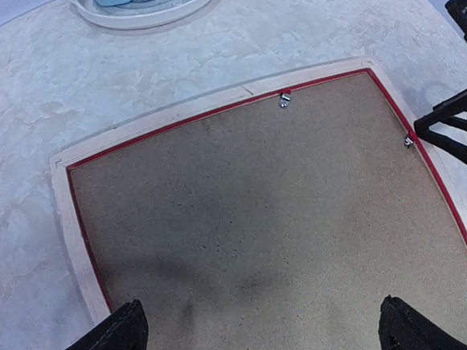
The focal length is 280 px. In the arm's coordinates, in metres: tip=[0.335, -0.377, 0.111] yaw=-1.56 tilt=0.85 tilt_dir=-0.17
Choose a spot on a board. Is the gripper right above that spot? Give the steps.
Board: at (265, 203)
Where the gripper would land: (234, 304)
Offset right in the image ≈ 0.023 m
Offset up in the image ≈ 0.073 m
Image right, in the arm's axes = (cos(yaw), sin(yaw)) = (cos(-1.56), sin(-1.56)) = (0.011, -1.000)
Image up, in the arm's axes = (-sin(yaw), cos(yaw)) = (1.000, 0.011)
Move = offset right × image right + offset up × image up = 0.023 × (0.011, -1.000) + 0.073 × (1.000, 0.011) = (0.073, -0.022) m
Goal = tip + move = (0.335, -0.377) + (0.073, -0.022) = (0.408, -0.399) m
Length of the move = √(0.073² + (-0.022)²) = 0.076 m
Lined up (within 0.02 m)? 0.076 ≥ 0.02, so no
